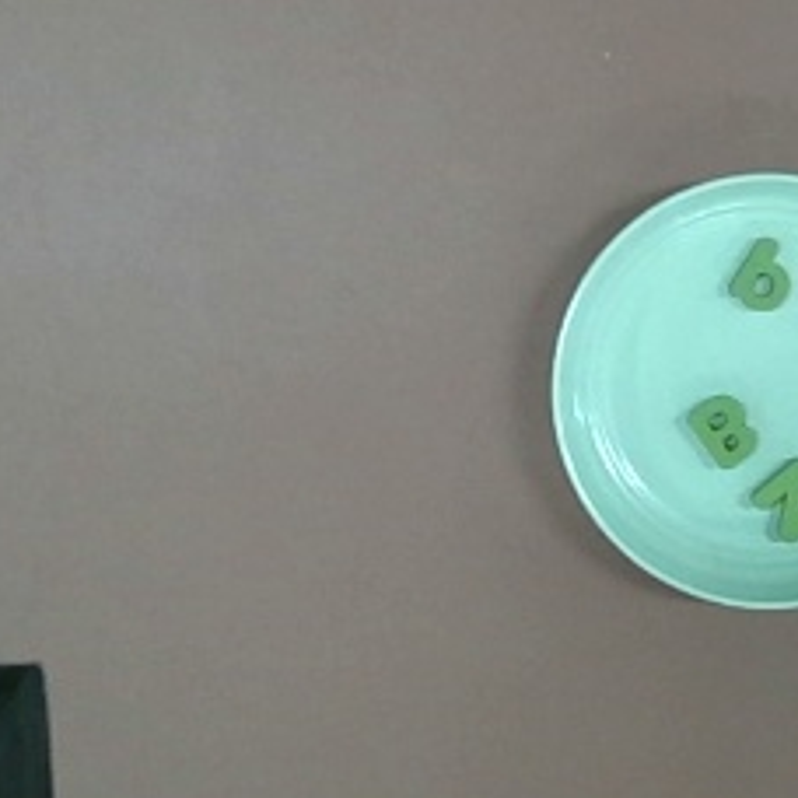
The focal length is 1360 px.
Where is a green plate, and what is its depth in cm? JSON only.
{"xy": [680, 323], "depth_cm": 64.7}
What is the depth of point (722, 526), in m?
0.642
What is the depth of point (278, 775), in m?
0.641
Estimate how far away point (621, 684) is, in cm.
64.5
